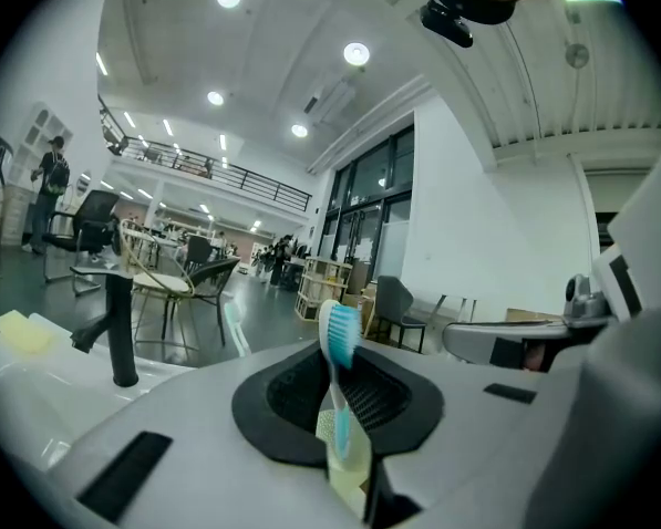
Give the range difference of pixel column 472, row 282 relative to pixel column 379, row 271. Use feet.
about -5.4 feet
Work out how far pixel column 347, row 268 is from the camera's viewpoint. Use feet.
about 7.6 feet
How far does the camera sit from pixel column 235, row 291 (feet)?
about 8.8 feet
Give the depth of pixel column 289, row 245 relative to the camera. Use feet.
about 14.7 feet
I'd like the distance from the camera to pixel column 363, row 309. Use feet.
about 6.2 feet
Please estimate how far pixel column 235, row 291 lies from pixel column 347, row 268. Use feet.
about 6.5 feet
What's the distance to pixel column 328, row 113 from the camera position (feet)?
about 11.6 feet
